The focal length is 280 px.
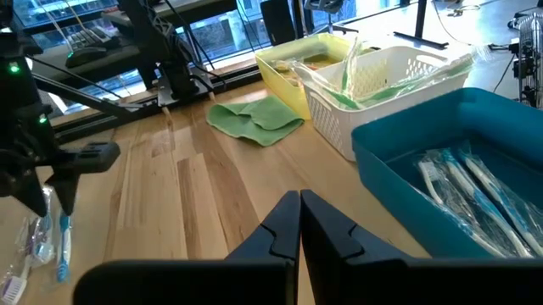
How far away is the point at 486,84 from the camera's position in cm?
200.2

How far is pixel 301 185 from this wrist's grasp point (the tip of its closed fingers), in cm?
25.2

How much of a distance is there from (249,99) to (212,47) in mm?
3193

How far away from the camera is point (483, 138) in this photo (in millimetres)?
351

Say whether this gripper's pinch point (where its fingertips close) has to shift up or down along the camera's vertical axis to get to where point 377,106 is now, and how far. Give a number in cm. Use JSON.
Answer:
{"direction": "up", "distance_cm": 7.2}

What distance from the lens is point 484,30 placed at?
283.1cm

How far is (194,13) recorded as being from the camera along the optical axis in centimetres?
101.5

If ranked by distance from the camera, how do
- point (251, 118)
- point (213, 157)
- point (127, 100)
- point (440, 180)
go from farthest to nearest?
point (127, 100) > point (251, 118) > point (213, 157) > point (440, 180)

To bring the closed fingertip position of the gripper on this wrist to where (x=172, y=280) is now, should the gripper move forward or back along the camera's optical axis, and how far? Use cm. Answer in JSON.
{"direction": "back", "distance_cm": 7.4}

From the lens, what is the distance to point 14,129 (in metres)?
0.283

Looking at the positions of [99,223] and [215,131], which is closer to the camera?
[99,223]

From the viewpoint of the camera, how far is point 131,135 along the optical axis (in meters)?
0.557

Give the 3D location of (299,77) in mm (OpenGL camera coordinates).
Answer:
(35, 112, -412)

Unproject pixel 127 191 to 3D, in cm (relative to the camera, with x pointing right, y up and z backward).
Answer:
(-22.7, -5.9, -41.5)

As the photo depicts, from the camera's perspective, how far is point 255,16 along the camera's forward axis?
339.4 centimetres

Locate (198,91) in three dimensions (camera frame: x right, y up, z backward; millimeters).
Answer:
(-180, 140, -627)

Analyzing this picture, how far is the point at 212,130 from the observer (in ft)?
1.685

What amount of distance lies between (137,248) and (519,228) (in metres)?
0.395

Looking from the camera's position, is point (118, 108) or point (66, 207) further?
point (118, 108)

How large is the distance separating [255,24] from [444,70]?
348.2 cm

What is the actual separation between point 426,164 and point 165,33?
1.705ft

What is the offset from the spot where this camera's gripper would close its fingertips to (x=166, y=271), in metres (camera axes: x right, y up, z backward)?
(-0.024, 0.003, 0.075)

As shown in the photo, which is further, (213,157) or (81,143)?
(81,143)

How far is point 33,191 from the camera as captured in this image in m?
0.341

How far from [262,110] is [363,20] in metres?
3.978

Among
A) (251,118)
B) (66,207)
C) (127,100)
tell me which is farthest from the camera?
(127,100)

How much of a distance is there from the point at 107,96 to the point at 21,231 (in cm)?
43.4
